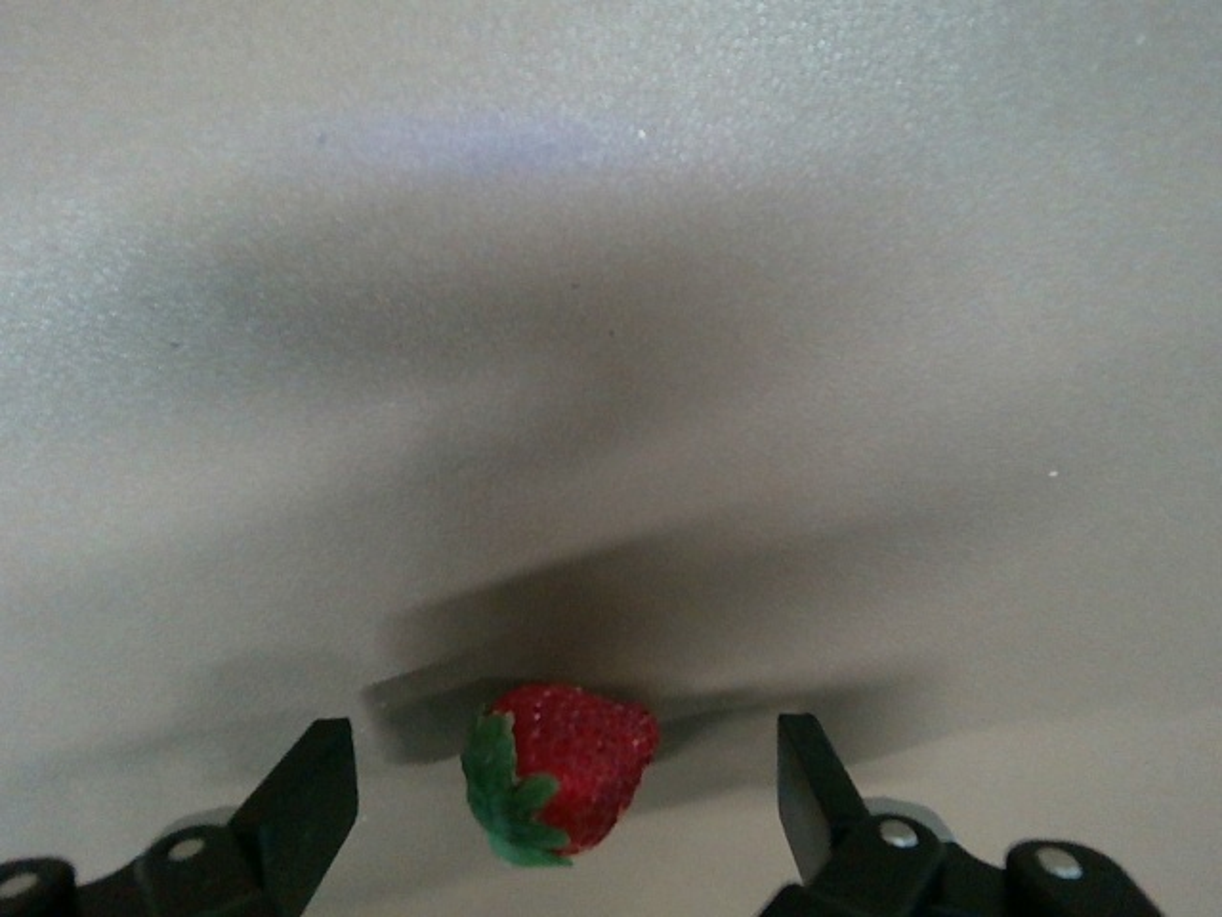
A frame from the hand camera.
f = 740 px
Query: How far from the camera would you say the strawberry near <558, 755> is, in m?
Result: Estimated at 0.130 m.
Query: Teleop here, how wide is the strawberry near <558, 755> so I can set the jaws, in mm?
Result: My estimate is 32 mm.
